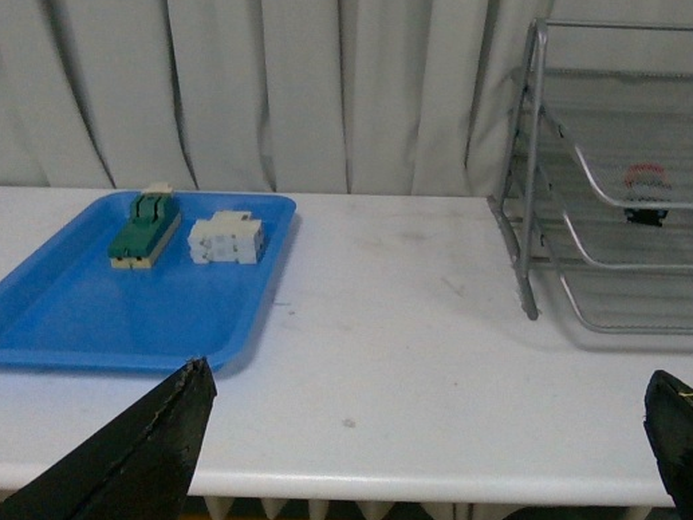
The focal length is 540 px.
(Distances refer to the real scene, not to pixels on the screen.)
**Could you work out the distance between the point at (74, 266) and the point at (488, 481)? Roughly is fine.**
20 inches

**Which of the point at (268, 113) and the point at (488, 481) is at the greater distance from the camera?**
the point at (268, 113)

**Which is nearest the camera out of the point at (447, 448) and the point at (337, 106)?**
the point at (447, 448)

**So how far away from us is the point at (74, 266) in this picture? Roughly is fine.**
25 inches

**Along the viewing direction, how far away is the point at (243, 148)? Roughly is fine.**
29 inches

**In this picture, how far from the camera is the point at (377, 223)? Roughly is fine.**
28 inches

